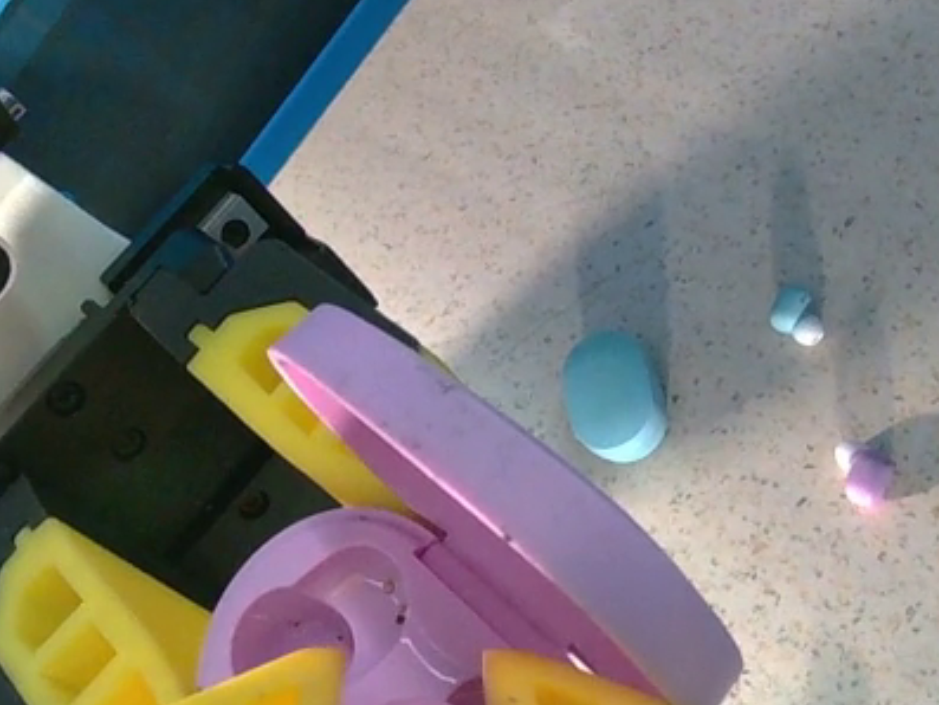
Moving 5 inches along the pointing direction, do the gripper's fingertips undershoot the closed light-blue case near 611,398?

Yes.

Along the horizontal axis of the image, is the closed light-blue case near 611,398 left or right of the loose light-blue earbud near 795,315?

Left.

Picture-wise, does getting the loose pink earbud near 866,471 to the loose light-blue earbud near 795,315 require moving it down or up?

Up.

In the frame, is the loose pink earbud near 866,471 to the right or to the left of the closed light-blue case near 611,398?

Right.

